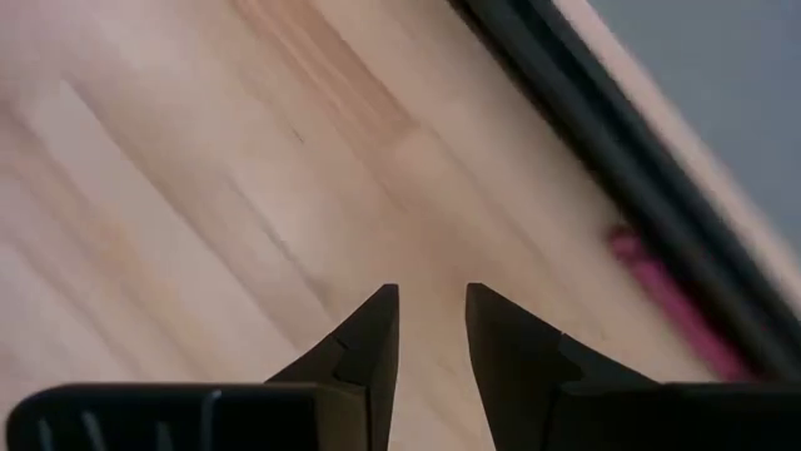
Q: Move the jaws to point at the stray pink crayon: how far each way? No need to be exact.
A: right: 11 cm; down: 4 cm
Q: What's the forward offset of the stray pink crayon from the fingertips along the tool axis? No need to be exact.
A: about 3 cm
